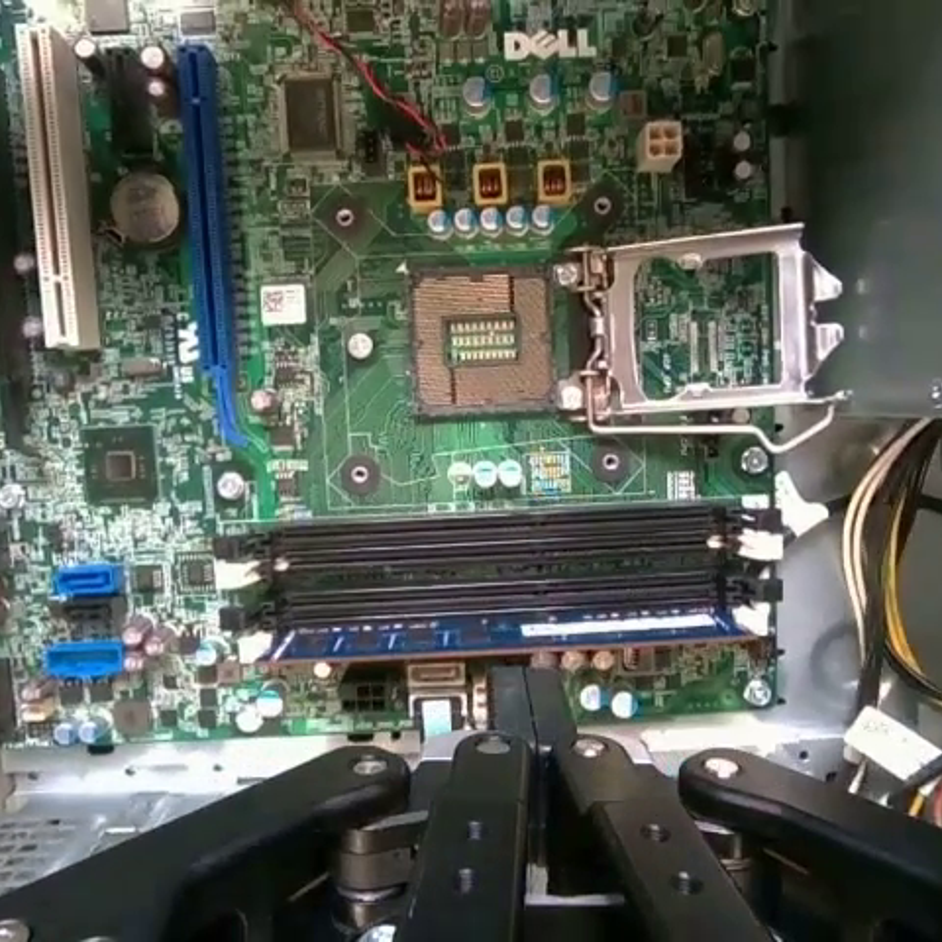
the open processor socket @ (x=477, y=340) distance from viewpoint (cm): 22.7
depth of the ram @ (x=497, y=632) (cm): 21.8
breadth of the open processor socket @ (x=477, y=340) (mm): 40
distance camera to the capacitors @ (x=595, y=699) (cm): 23.0
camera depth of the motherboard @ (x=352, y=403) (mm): 230
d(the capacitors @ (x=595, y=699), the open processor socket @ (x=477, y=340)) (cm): 11.2
